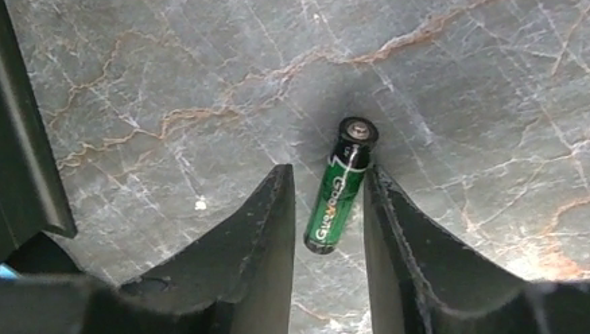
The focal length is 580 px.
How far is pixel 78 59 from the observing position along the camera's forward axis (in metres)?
0.171

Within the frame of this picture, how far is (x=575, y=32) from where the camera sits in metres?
0.109

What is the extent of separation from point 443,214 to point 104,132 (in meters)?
0.106

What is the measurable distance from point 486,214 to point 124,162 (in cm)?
11.2

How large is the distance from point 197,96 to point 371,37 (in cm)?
5.5

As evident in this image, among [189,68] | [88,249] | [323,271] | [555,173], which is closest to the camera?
[555,173]

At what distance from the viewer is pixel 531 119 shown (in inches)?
4.87

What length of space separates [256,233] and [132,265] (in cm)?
13.7

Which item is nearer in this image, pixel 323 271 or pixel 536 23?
pixel 536 23

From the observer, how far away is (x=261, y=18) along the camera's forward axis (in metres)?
0.137

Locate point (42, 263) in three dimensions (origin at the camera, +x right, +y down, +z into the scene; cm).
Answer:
(-9.5, 3.6, 23.2)

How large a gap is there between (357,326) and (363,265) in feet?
0.091

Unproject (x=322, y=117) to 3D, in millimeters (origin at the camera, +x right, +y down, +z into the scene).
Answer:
(7, -13, 147)

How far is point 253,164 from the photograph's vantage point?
6.58 inches

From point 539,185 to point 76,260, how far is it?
179 mm

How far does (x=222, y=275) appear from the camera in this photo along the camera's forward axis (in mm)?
83

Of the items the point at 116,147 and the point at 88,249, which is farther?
the point at 88,249

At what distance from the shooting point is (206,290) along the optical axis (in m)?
0.075

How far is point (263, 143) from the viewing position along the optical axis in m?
0.161

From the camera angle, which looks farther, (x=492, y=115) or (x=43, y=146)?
(x=43, y=146)

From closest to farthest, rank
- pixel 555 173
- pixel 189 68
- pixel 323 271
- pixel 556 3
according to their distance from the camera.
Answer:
pixel 556 3, pixel 555 173, pixel 189 68, pixel 323 271

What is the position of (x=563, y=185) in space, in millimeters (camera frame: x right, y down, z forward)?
(62, 4, 130)

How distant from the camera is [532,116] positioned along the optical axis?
123mm
